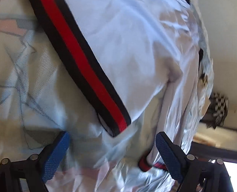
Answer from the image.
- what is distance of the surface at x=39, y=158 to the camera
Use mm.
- 58 mm
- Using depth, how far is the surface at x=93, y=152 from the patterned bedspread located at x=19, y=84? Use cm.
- 11.6 cm
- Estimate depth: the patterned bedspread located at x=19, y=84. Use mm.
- 74 mm
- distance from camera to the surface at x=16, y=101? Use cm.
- 7.3 cm
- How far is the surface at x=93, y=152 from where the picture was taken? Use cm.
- 13.3 cm
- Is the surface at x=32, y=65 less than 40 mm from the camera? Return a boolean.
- false
